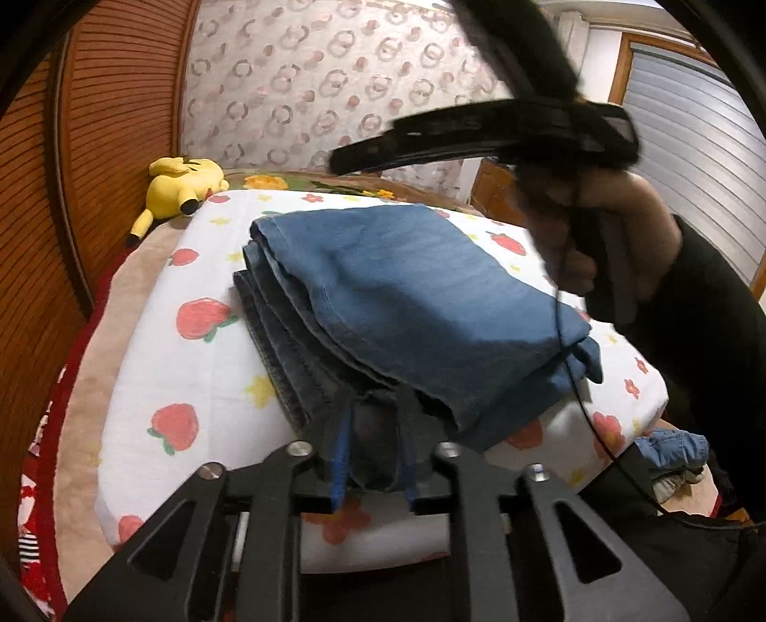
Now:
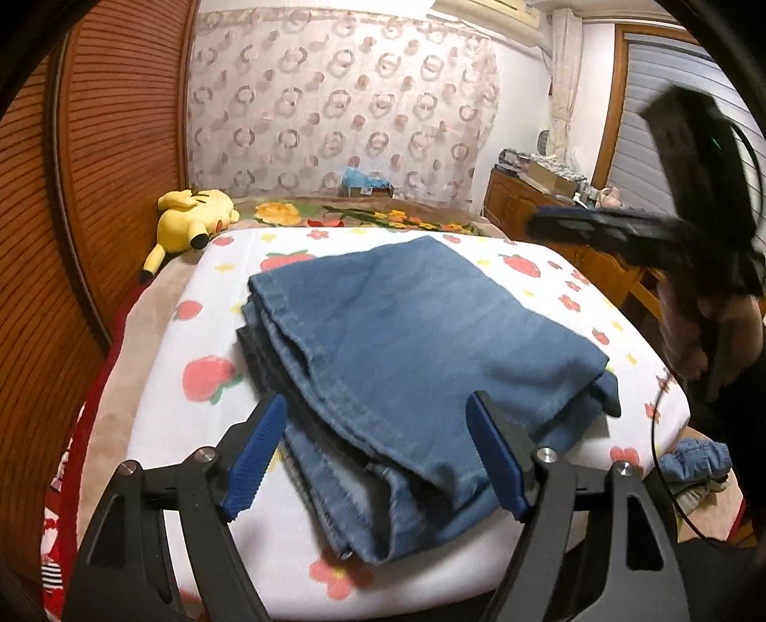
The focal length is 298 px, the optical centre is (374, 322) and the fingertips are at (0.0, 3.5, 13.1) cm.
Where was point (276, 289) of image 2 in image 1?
[279, 233]
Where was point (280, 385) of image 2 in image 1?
[278, 322]
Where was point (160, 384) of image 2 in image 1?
[151, 327]
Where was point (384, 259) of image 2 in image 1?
[380, 217]
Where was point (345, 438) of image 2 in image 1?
[347, 364]
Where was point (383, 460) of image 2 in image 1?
[386, 382]
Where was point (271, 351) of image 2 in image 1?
[271, 288]
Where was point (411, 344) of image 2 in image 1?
[405, 290]
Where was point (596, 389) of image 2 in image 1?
[580, 350]
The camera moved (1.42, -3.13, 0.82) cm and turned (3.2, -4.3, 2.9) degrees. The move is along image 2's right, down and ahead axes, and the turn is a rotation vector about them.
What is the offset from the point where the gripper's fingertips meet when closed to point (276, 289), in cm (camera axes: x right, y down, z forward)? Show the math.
Match in image 1: (279, 233)
Lens distortion: too large to triangulate
Depth ≈ 23.6 cm
Right of the camera ≈ -8.1 cm
Down from the camera ≈ -2.8 cm
Offset = (right, down, depth) − fingertips = (-8.1, -2.8, 23.6) − (0.0, 3.5, 13.1) = (-8.1, -6.3, 10.5) cm
Is that point where the fingertips would close? no
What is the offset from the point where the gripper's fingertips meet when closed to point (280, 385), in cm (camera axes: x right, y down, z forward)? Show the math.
Match in image 1: (278, 322)
Lens distortion: too large to triangulate
Depth ≈ 20.3 cm
Right of the camera ≈ -6.8 cm
Down from the camera ≈ 4.5 cm
Offset = (right, down, depth) − fingertips = (-6.8, 4.5, 20.3) − (0.0, 3.5, 13.1) = (-6.8, 1.0, 7.2) cm
Is that point where the fingertips would close? no
